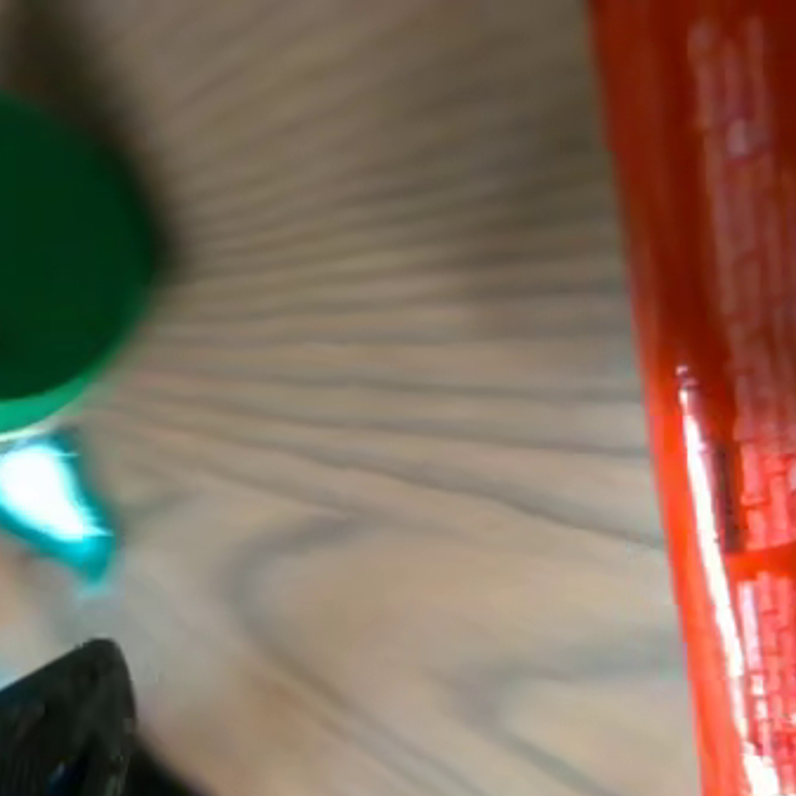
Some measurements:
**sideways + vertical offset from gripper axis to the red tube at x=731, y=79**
0.021 m right; 0.071 m up

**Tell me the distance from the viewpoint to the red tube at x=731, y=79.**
around 0.066 m

